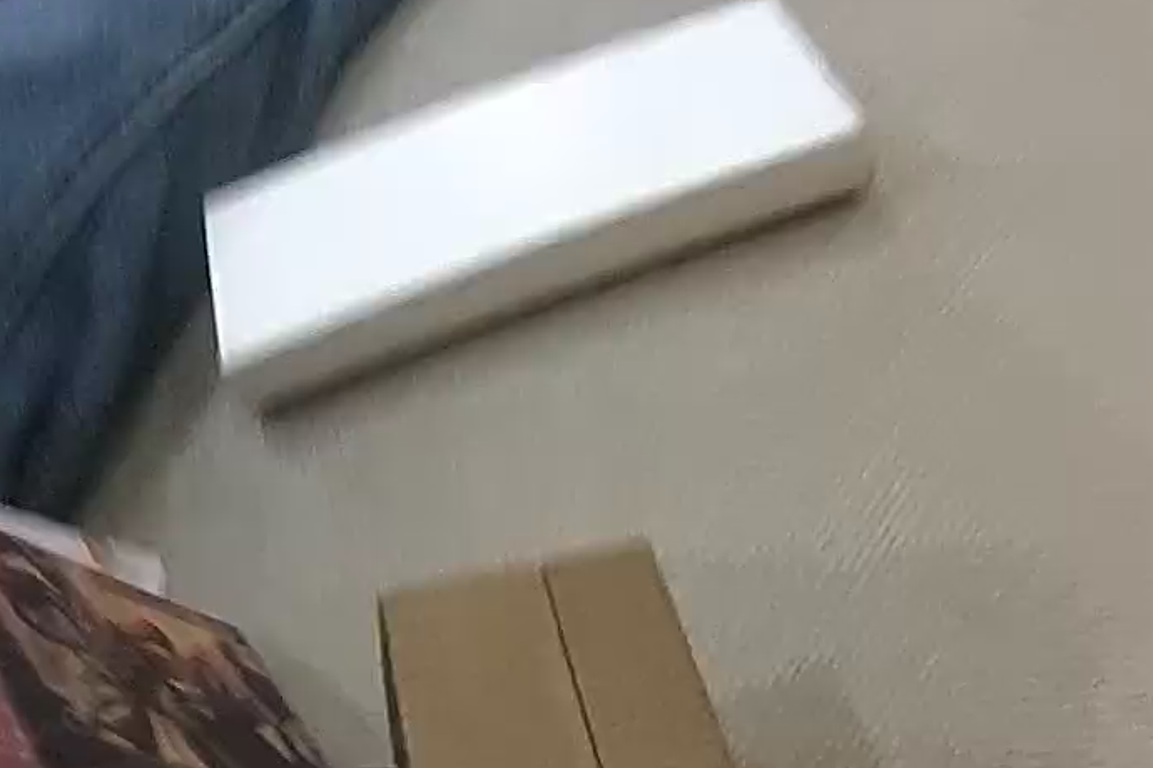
### In physical terms, which is narrower: the brown cube box at pixel (x=560, y=740) or the white box at pixel (x=634, y=152)?
[A] the white box
[B] the brown cube box
B

### The white box at pixel (x=634, y=152) is fixed. To meet it, should the brown cube box at pixel (x=560, y=740) go farther from the camera or closer to the camera? Select one of those two.
[A] closer
[B] farther
B

### I need the image direction: is the brown cube box at pixel (x=560, y=740) up or down from the white box at pixel (x=634, y=152) in this shot?
[A] up
[B] down
B

